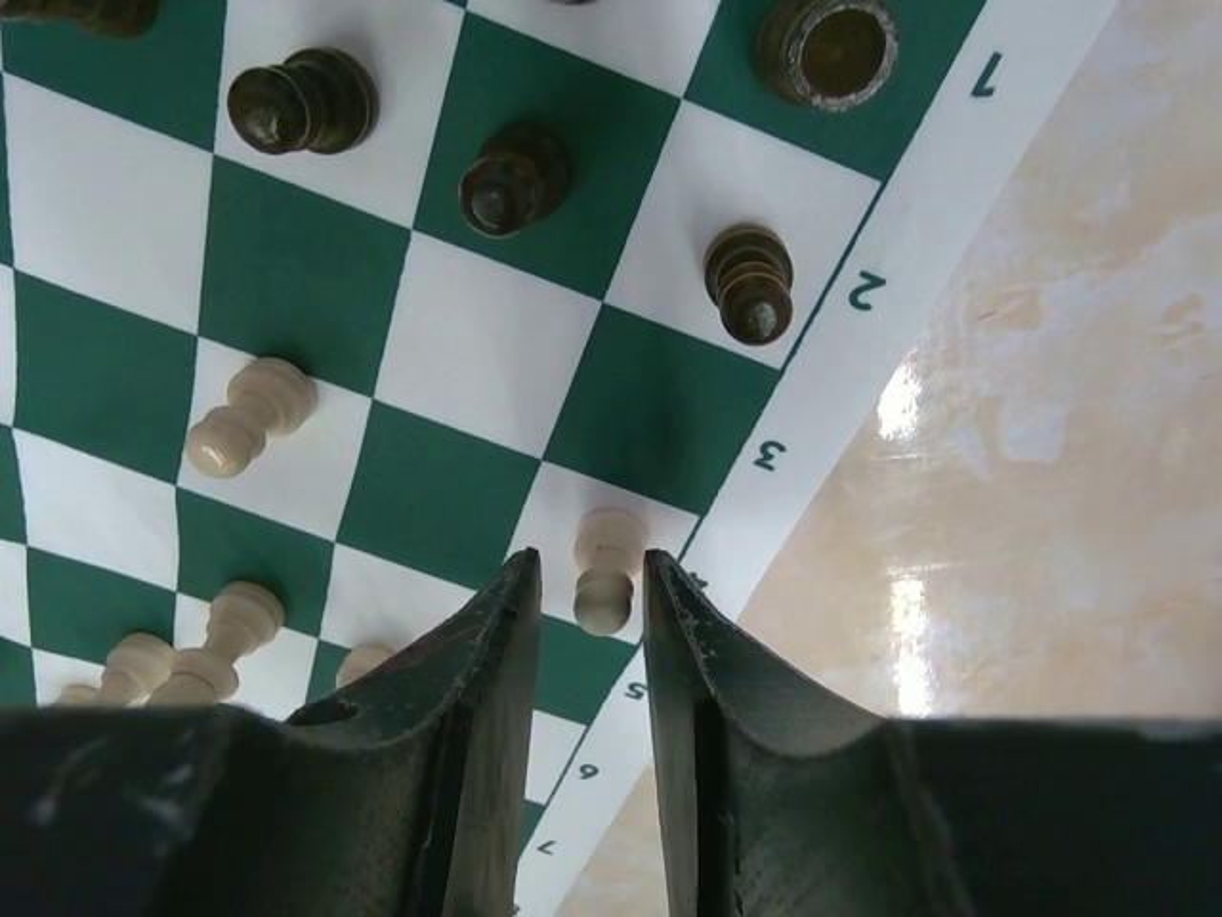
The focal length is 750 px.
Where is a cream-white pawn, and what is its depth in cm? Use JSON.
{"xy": [273, 396], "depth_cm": 14.4}
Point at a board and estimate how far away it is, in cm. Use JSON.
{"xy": [541, 377], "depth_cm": 14.9}
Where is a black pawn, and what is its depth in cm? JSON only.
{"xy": [312, 104], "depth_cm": 10.8}
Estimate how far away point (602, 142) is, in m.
0.126
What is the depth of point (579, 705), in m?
0.195
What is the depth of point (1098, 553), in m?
0.159
